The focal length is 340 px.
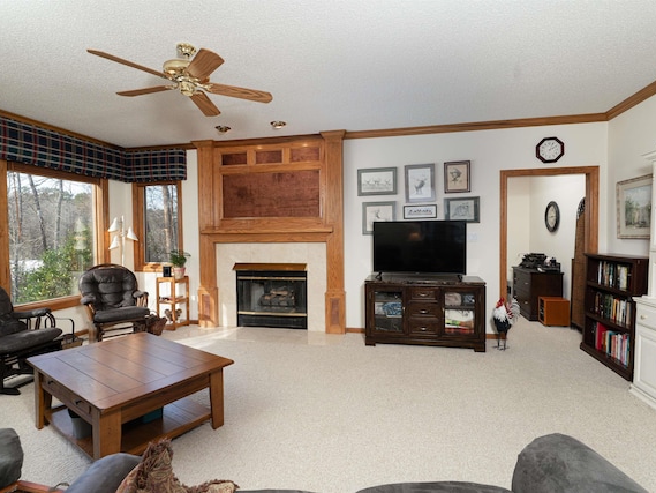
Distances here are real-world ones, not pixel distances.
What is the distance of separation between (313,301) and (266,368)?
1447 millimetres

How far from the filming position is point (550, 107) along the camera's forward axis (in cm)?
354

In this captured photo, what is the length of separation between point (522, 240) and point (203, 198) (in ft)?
19.3

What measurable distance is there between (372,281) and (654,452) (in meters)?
2.61

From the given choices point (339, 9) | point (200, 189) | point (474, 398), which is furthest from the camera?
point (200, 189)

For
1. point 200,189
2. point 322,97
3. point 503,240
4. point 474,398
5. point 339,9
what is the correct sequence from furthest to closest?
point 200,189
point 503,240
point 322,97
point 474,398
point 339,9

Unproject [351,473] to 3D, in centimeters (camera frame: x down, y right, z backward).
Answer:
(123, 13, -184)

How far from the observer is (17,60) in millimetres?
2600

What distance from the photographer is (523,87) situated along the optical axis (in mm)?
3026

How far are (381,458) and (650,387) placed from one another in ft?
7.19

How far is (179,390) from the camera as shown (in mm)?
2078

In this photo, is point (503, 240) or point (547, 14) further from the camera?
point (503, 240)

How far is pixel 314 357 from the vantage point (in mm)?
3628

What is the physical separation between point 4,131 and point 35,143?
0.31m

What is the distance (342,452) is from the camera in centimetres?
203

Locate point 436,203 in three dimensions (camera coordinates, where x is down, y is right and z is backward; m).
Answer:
(-0.53, 1.36, -4.23)

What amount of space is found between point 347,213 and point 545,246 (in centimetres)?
381

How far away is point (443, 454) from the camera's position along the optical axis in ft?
6.50

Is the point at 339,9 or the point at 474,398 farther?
the point at 474,398

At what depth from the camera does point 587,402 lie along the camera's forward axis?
2.54 m

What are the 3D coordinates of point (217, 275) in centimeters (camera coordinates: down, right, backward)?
(41, -158, -495)

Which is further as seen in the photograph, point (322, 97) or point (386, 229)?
point (386, 229)

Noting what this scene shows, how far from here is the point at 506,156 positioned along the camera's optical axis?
13.2 ft
